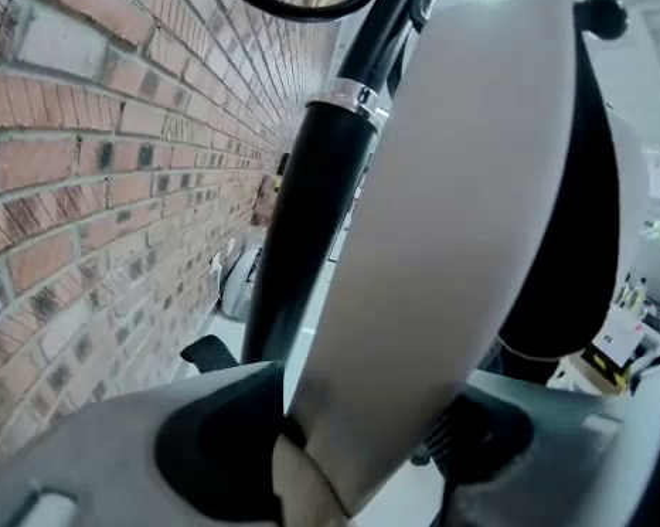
which is deeper the surface at (524,221) or the surface at (361,346)
Format: JSON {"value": "surface at (361,346)"}
Estimate the camera's range to the pole @ (312,231). Answer in cm. Format: JSON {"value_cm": 13.6}
What's the z-distance of the surface at (244,274) from the camera, in cm? Format: JSON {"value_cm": 114.9}
